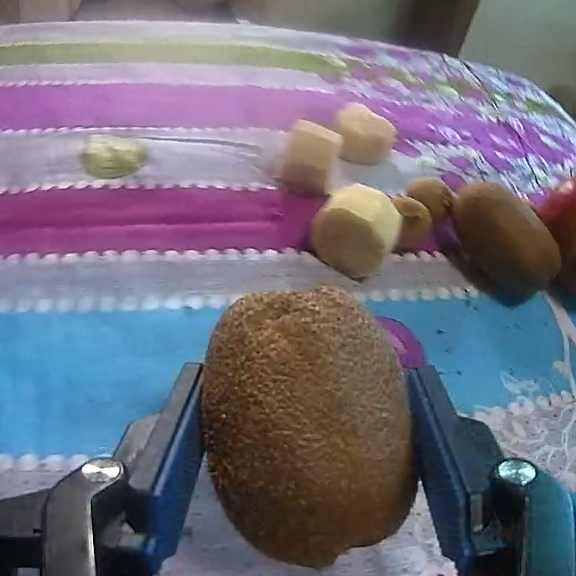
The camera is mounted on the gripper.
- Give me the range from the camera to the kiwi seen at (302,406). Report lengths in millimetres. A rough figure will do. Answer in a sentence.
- The kiwi seen at (302,406) sits about 92 millimetres away.
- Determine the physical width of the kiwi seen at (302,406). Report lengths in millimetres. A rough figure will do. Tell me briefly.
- Probably around 45 millimetres.
